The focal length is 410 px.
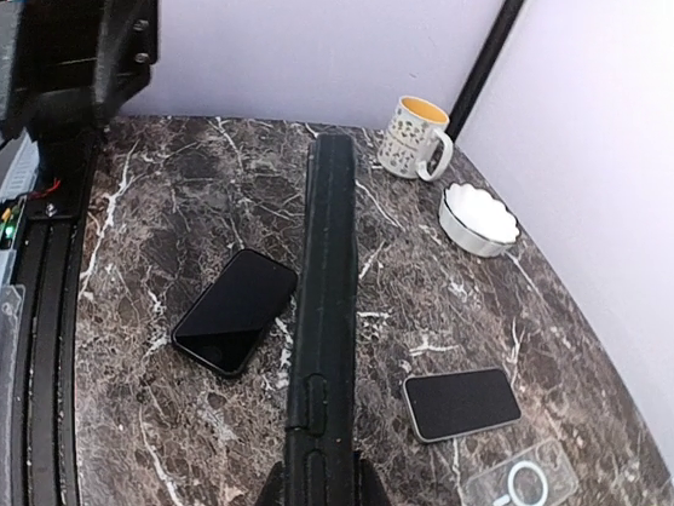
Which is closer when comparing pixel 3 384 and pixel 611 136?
pixel 3 384

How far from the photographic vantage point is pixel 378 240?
0.56m

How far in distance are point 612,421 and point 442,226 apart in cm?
38.9

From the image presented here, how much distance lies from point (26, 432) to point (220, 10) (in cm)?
63.6

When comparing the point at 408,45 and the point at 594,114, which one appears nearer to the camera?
the point at 594,114

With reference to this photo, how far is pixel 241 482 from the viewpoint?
0.970 ft

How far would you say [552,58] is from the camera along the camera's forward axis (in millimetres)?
661

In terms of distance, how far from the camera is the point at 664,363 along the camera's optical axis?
1.591ft

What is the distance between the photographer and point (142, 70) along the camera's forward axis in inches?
7.99

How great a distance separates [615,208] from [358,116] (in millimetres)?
530

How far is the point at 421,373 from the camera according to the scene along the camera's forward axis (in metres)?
0.43

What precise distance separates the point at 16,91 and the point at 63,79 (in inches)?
2.53

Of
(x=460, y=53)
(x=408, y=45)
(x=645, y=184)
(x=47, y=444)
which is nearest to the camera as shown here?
(x=47, y=444)

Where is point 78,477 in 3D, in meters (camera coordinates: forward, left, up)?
(0.251, 0.205, -0.178)

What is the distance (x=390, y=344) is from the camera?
17.44 inches

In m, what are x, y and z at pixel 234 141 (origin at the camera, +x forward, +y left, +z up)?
(0.625, 0.161, 0.177)

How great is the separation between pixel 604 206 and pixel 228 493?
67.7 centimetres

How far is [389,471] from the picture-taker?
1.112 feet

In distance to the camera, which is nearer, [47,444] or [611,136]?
[47,444]

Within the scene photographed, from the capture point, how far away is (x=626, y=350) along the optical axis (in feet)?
1.81

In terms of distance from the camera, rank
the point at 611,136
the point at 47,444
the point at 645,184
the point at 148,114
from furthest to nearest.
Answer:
the point at 148,114 → the point at 611,136 → the point at 645,184 → the point at 47,444

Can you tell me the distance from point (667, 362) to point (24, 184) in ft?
3.11

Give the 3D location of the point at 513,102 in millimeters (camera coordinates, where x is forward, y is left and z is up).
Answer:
(765, -364, 311)
